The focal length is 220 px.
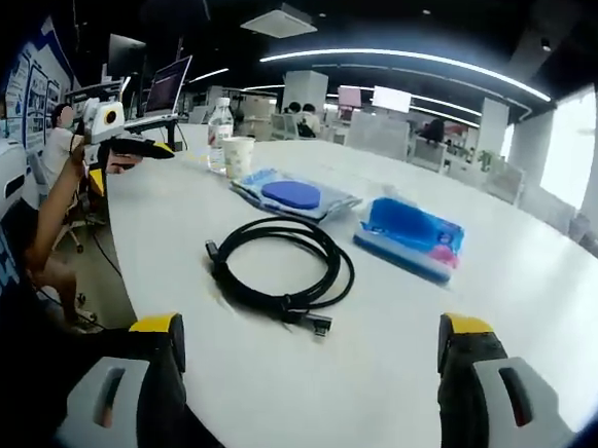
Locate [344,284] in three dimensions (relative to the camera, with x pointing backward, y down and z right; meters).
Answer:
(-0.205, 0.059, 0.044)

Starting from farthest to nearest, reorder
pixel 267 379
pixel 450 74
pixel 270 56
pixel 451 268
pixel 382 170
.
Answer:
pixel 270 56
pixel 450 74
pixel 382 170
pixel 451 268
pixel 267 379

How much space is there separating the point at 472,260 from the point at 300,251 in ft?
0.867

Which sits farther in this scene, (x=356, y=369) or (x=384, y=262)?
(x=384, y=262)

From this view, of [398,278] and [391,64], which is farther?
[391,64]

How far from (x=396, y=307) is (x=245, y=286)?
5.41 inches

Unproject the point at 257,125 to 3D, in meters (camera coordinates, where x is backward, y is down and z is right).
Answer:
(-4.287, -2.097, -0.892)

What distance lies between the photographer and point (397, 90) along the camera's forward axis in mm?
3184

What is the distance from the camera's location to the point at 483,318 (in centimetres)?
15.5

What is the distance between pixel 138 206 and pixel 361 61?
4.910 m

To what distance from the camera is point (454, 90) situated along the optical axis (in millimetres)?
3143

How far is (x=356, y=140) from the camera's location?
1648mm

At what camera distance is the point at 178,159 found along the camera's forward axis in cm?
59.5

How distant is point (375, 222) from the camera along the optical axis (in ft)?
0.892

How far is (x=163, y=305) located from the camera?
151 mm

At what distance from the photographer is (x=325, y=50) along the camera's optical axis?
3317 millimetres

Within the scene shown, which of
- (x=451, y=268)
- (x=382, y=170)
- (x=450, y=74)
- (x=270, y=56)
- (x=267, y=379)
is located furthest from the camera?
(x=270, y=56)

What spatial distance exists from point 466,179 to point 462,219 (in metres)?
3.102

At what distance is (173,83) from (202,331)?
3.011 feet

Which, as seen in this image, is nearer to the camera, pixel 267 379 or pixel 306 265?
pixel 267 379

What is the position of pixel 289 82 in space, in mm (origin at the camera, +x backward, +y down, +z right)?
(-4170, -3175, -233)

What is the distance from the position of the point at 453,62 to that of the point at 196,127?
4333mm

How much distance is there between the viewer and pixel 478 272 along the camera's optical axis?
0.742ft
